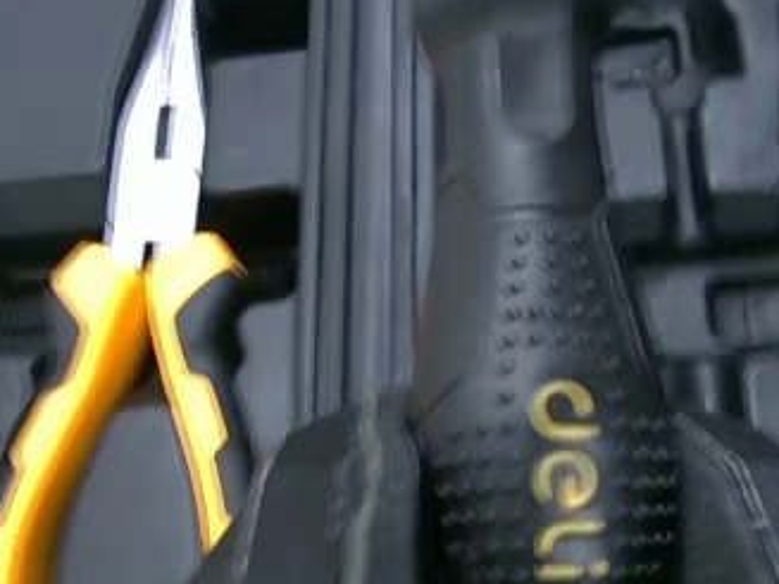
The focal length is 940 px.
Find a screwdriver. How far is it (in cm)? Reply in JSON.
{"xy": [537, 437], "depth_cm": 7.8}
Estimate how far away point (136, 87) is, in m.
0.189
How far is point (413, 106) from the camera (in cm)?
17.3
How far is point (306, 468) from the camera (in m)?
0.074
